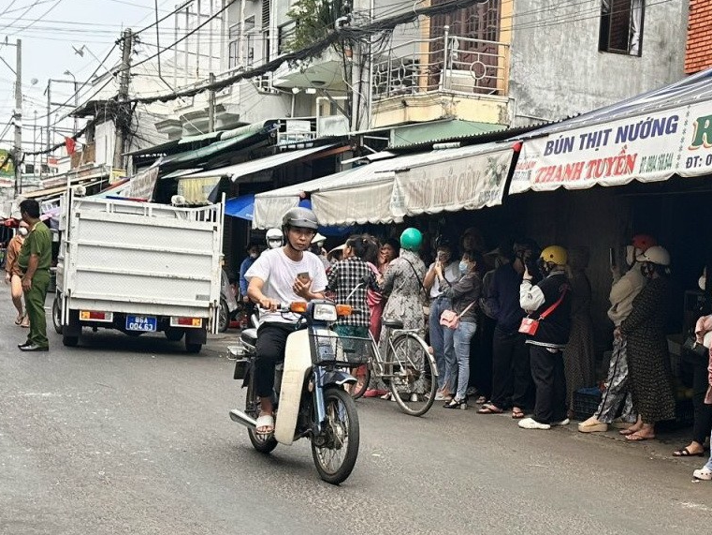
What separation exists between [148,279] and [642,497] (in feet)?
31.9

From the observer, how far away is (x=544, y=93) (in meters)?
21.3

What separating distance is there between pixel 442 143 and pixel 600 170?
5.36 meters

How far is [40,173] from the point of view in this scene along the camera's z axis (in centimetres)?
6859

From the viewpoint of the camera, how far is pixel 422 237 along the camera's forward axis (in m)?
14.6

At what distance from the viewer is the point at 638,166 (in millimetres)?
8642

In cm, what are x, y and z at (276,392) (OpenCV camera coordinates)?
(-58, 90, 795)

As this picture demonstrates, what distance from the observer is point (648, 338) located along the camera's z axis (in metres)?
10.0

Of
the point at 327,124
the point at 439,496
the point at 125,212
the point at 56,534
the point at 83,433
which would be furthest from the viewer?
the point at 327,124

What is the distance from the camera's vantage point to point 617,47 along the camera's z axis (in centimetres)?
2184

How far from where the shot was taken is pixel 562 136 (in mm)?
9786

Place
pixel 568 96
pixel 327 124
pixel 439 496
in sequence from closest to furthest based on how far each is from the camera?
pixel 439 496 → pixel 568 96 → pixel 327 124

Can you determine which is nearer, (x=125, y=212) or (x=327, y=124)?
(x=125, y=212)

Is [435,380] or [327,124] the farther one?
[327,124]

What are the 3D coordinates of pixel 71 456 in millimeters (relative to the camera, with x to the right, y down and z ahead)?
(-2014, 1341, 7842)

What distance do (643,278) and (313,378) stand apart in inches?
159

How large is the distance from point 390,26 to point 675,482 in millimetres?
11793

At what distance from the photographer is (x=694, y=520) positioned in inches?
267

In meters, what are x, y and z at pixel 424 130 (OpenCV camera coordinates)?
(1.35, -2.70, 21.43)

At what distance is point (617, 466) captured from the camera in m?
8.71

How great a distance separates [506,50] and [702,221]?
959cm

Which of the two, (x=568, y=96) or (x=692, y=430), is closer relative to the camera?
(x=692, y=430)

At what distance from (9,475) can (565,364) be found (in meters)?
6.27
